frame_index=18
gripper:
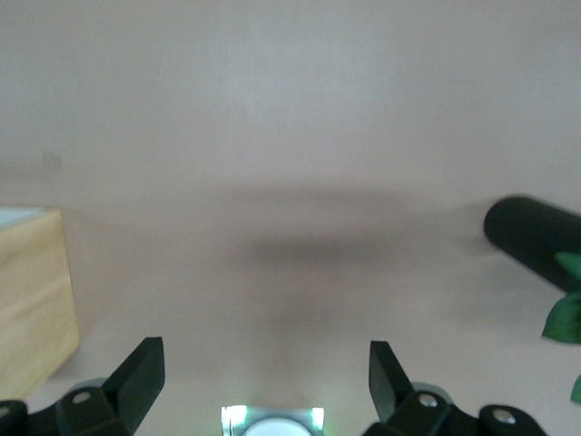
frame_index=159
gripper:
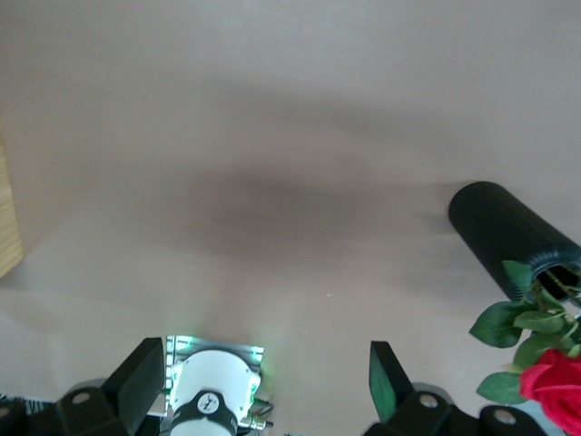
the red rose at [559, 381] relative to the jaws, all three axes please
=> 9.2 inches to the right, then 3.5 inches down, then 4.5 inches forward
